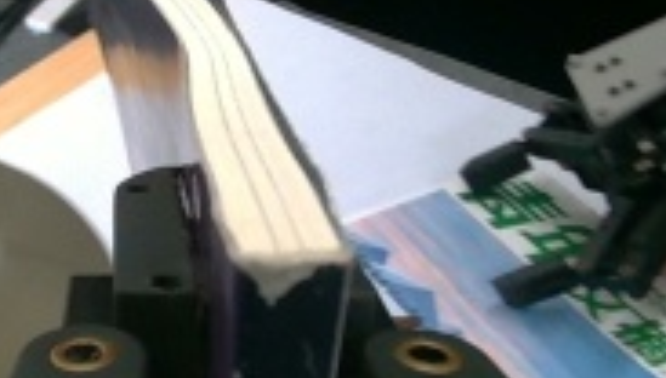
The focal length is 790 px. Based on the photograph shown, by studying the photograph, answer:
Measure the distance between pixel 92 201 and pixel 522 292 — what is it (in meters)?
0.267

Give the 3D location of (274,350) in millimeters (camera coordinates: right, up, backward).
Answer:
(-5, -13, -65)

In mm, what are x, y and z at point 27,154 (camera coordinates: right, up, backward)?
(-215, 26, -531)

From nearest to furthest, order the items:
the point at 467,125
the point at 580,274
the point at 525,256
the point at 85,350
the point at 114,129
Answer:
the point at 85,350 < the point at 580,274 < the point at 525,256 < the point at 114,129 < the point at 467,125

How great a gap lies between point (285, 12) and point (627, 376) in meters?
0.421

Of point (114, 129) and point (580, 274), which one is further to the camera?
point (114, 129)

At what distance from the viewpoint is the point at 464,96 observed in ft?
2.157

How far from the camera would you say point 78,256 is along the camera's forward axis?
0.282 metres

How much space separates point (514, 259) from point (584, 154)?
7.1 cm

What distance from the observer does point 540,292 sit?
17.84 inches

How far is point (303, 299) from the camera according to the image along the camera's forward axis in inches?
2.50

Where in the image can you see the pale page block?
(209,85)

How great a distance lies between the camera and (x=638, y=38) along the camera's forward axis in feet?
1.444

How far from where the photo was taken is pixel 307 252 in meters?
0.062

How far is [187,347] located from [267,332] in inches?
0.76

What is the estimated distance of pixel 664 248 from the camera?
1.442ft

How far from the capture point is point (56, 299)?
30.7 centimetres
